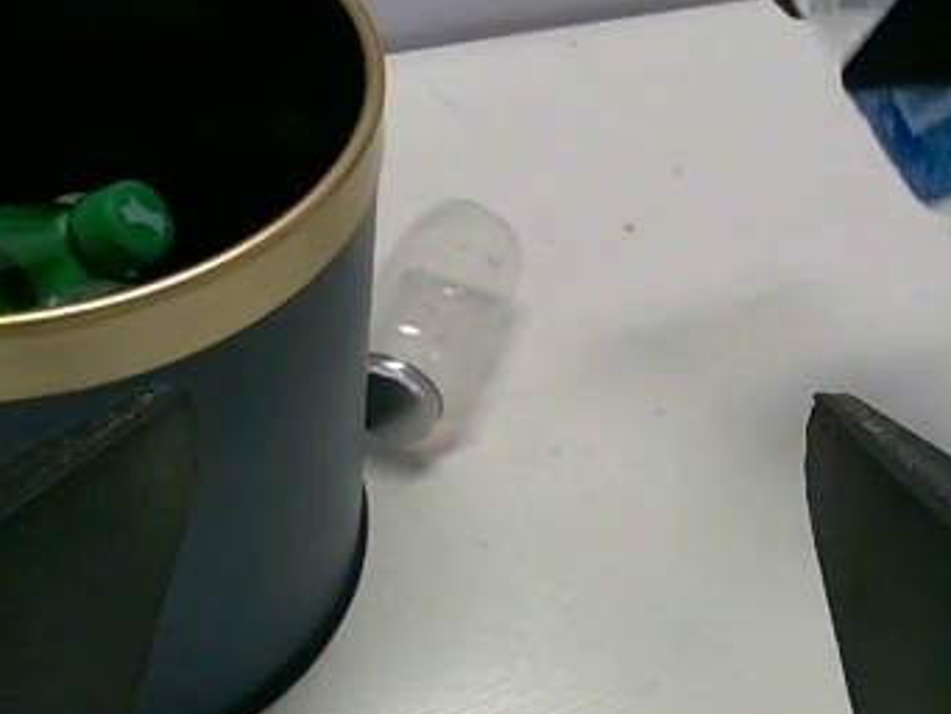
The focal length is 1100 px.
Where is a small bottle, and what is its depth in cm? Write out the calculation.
Position in the image: (447, 285)
Edges: (414, 445), (465, 202)
Size in pixels = √((465 - 414)² + (445 - 202)²) = 248 px
Real size ≈ 13.5 cm
Depth = focal length × real size / size in pixels = 1100 × 13.5 / 248 = 59.9 cm
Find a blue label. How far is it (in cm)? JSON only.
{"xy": [949, 143], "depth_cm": 45.3}
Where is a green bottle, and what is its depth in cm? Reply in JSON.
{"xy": [12, 257], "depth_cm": 38.0}
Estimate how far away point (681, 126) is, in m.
0.79
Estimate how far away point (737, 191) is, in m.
0.75
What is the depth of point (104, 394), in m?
0.28
